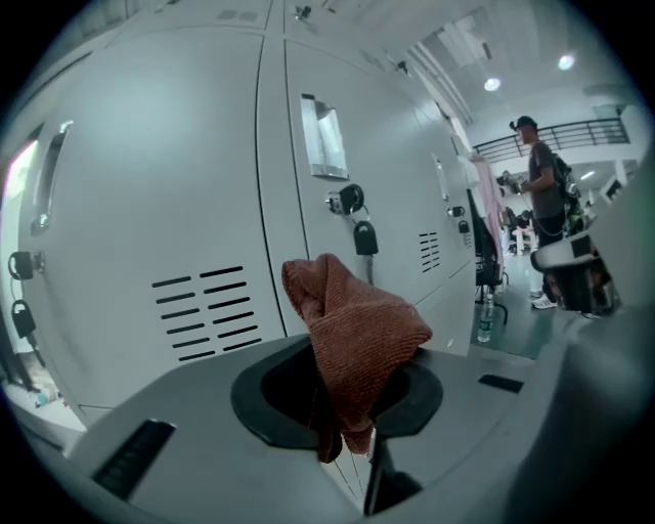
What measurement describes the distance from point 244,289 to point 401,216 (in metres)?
0.20

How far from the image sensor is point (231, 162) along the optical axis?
96mm

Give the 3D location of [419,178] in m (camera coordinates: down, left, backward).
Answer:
(-0.138, -0.151, -0.220)

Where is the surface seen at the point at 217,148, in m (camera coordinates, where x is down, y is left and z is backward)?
(-0.087, 0.087, -0.089)

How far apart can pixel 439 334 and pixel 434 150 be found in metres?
0.41

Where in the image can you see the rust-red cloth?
(353, 323)

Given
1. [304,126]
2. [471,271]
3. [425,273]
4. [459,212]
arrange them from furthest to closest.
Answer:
[471,271]
[459,212]
[425,273]
[304,126]

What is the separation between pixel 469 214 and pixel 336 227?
527 millimetres

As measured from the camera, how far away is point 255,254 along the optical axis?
0.11 metres

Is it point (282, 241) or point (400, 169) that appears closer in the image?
point (282, 241)

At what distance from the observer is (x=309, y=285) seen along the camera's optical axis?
9.8cm

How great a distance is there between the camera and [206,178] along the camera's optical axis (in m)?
0.09

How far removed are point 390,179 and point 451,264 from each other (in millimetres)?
243

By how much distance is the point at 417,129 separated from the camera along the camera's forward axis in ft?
0.77

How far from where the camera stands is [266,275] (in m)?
0.11

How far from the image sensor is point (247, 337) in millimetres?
106

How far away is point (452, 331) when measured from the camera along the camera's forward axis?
31.3cm

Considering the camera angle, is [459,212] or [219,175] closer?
[219,175]
